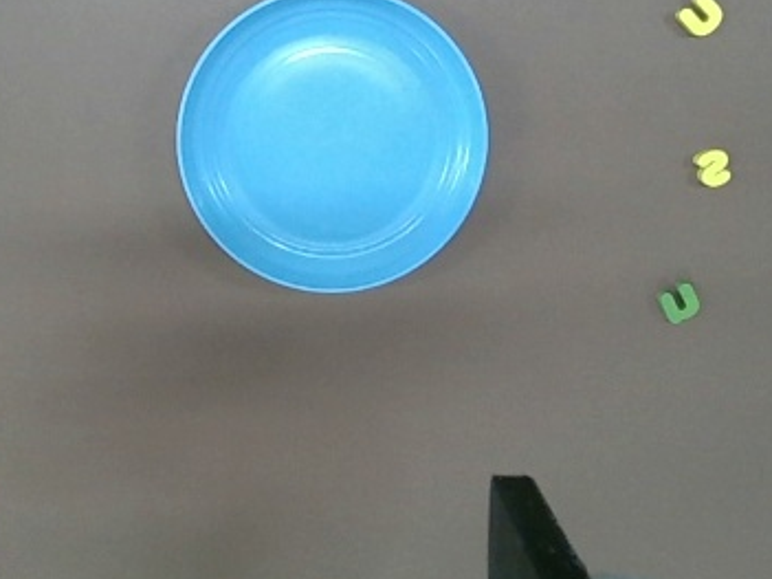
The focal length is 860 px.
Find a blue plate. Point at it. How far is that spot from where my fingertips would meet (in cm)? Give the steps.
Where the fingertips would meet: pixel (241, 495), depth ≈ 16.4 cm
Blue plate: pixel (335, 119), depth ≈ 56.1 cm
Forward = object depth − fingertip depth = 56.1 − 16.4 = 39.7 cm
Right of the fingertips ≈ 3.7 cm
Down from the fingertips ≈ -9.7 cm
Total distance = √(forward² + right² + down²) = √(39.7² + 3.7² + (-9.7)²) = 41.0 cm
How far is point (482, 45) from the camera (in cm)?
56.0
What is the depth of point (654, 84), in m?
0.565
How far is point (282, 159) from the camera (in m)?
0.564
